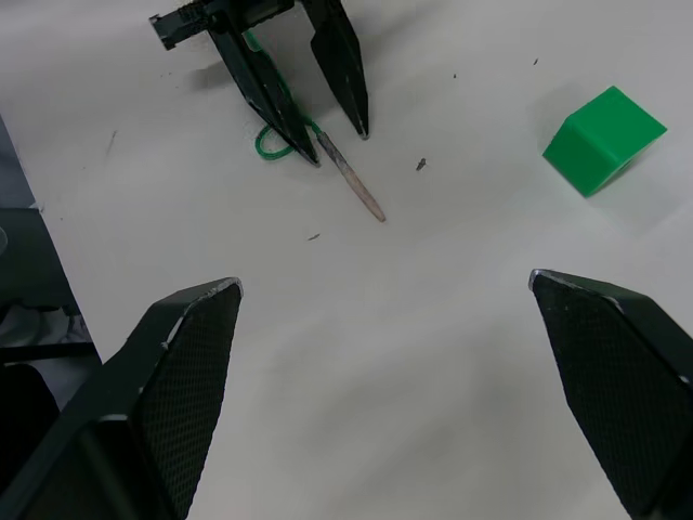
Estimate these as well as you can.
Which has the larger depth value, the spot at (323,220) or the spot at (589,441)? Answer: The spot at (323,220).
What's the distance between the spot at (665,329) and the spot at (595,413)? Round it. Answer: 2 cm.
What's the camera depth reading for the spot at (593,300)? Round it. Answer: 8 cm.
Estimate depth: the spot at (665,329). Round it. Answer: 7 cm.
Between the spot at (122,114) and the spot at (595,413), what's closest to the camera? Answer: The spot at (595,413).
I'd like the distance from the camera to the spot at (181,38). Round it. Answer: 20 cm.
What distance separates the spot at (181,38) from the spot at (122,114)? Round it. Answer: 6 cm.
